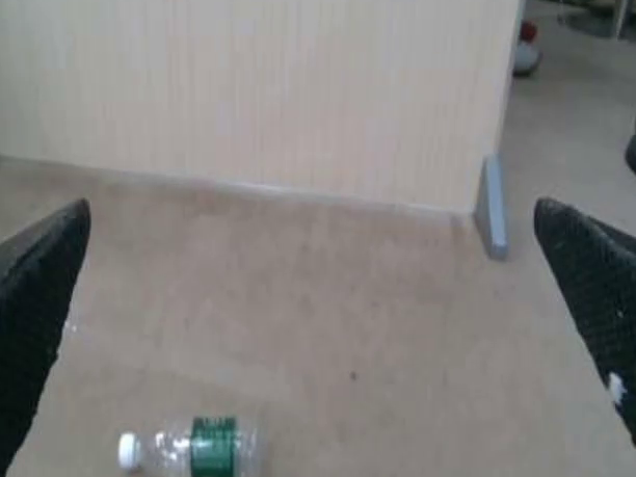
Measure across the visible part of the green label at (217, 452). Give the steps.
True size ~ 5.4 cm
Opposite edges: (190, 452), (234, 452)
Apparent size = 234 - 190 = 44 px
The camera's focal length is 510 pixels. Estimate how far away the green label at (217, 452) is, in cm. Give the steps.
Distance from the camera = focal length * true size / apparent size = 510 * 5.4 / 44 = 62.6 cm
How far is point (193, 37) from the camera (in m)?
1.099
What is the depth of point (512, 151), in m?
1.431
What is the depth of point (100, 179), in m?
1.231
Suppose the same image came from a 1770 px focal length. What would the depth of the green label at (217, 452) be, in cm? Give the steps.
Distance from the camera = focal length * true size / apparent size = 1770 * 5.4 / 44 = 217.2 cm
